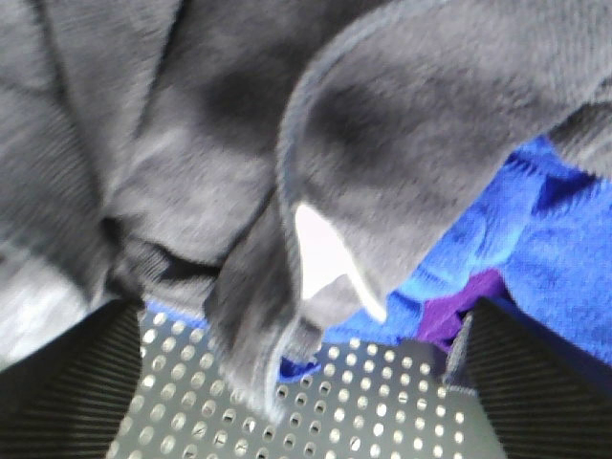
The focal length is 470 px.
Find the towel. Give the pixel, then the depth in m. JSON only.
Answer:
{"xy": [192, 143], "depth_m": 0.152}

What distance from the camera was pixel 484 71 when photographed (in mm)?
99

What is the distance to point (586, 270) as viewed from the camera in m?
0.159

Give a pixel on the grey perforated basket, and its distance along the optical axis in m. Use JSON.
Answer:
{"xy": [382, 412], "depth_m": 0.246}

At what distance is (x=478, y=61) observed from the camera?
0.318 ft

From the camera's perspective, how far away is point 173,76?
0.134 m

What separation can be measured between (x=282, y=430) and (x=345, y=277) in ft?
0.351

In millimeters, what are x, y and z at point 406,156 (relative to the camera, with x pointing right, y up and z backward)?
(27, 14, -122)

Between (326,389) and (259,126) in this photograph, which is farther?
(326,389)

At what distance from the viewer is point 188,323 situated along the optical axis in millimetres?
244

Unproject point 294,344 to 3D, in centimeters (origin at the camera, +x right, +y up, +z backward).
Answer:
(-0.4, -5.8, -20.2)

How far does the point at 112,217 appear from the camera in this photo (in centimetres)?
18.8

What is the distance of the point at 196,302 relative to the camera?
0.659 ft

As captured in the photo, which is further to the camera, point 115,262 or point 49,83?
point 115,262

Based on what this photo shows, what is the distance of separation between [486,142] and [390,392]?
17.7cm

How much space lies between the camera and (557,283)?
166 mm

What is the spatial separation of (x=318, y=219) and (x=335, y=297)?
0.245ft

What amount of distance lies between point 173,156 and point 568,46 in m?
0.115

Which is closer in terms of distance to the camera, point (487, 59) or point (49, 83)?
point (487, 59)
